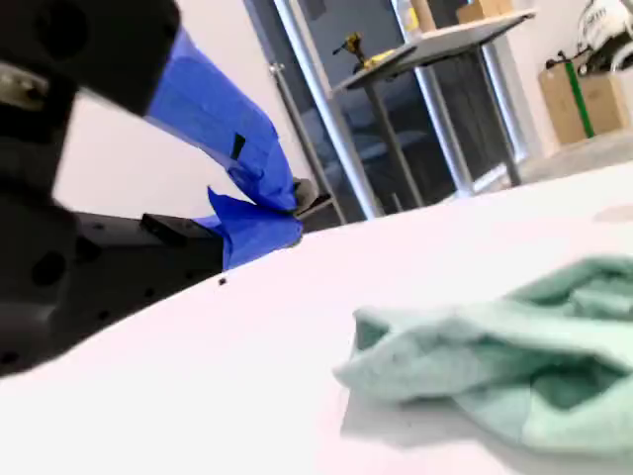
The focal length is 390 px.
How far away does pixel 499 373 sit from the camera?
0.19m

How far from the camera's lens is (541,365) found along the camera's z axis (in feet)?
0.62
